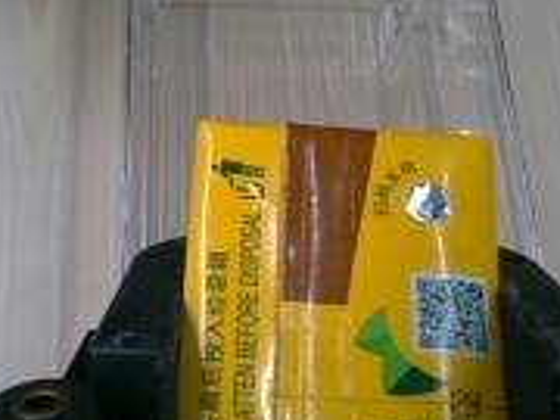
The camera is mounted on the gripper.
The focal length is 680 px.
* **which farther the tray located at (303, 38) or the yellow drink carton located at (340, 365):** the tray
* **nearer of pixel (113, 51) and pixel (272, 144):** pixel (272, 144)
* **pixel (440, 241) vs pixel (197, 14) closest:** pixel (440, 241)
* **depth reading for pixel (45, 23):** 356 millimeters
